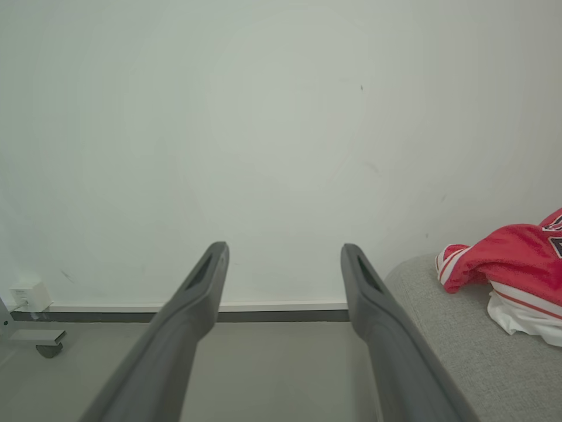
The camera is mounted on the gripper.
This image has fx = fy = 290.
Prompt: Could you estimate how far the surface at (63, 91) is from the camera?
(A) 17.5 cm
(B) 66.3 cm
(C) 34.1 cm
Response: B

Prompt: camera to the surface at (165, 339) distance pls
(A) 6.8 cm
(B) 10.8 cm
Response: A

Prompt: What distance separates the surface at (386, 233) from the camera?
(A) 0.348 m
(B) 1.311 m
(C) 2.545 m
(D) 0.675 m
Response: D

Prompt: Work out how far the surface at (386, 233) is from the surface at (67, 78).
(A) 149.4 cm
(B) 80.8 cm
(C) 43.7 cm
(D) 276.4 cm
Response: B

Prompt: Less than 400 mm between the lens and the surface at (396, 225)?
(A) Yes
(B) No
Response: B

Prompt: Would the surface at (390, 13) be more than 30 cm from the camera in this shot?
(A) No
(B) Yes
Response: B

